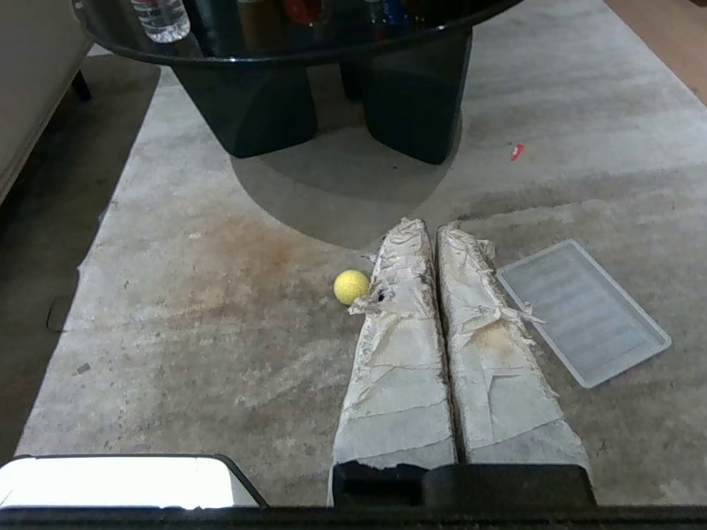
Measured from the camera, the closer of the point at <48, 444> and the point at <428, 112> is the point at <48, 444>.
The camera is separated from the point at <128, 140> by 139 cm.
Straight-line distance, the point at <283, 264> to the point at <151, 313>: 28 cm.
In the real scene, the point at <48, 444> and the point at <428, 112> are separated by 95 cm, point to point.
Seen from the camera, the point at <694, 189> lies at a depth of 98 cm.
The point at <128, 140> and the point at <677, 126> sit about 146 cm from each other.
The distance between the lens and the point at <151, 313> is 98 cm.
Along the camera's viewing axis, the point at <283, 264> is 101 cm out.
